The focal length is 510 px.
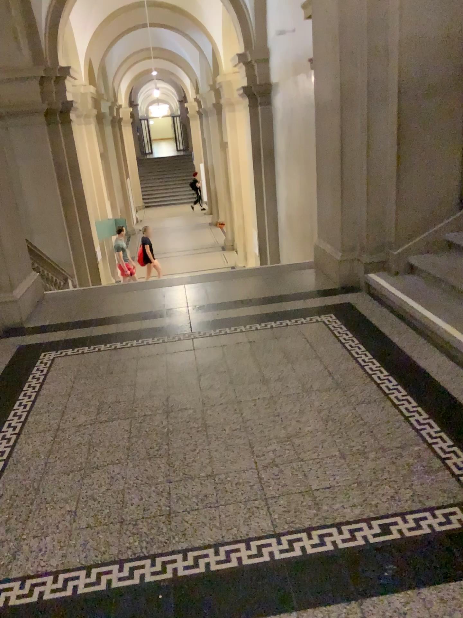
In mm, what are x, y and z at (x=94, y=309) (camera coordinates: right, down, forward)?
(-1243, 62, 4672)

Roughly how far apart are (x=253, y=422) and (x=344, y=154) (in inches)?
106

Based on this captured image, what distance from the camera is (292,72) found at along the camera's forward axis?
492 cm

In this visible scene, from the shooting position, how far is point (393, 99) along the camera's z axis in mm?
3951

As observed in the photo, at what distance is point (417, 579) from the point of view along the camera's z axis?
171 centimetres

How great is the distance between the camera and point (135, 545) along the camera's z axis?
6.46 feet

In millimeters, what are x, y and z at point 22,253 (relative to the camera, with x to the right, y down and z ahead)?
(-1930, -450, 4742)

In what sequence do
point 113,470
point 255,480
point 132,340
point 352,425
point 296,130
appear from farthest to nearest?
point 296,130, point 132,340, point 352,425, point 113,470, point 255,480

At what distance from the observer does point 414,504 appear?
6.68 feet

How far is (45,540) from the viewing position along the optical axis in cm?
203

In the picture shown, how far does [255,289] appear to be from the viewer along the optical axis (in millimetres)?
4609

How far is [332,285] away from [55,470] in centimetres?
293

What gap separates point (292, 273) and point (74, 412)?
8.20ft

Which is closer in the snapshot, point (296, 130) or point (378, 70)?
point (378, 70)

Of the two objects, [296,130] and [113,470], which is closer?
[113,470]

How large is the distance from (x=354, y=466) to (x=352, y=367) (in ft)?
3.18

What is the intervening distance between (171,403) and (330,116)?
2968mm

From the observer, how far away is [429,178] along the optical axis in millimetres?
4141

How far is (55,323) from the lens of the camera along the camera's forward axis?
4.40 metres

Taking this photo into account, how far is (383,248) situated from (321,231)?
2.04 feet

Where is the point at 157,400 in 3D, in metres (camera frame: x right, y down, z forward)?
(-0.43, 0.58, 3.02)

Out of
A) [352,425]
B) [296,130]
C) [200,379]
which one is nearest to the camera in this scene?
[352,425]
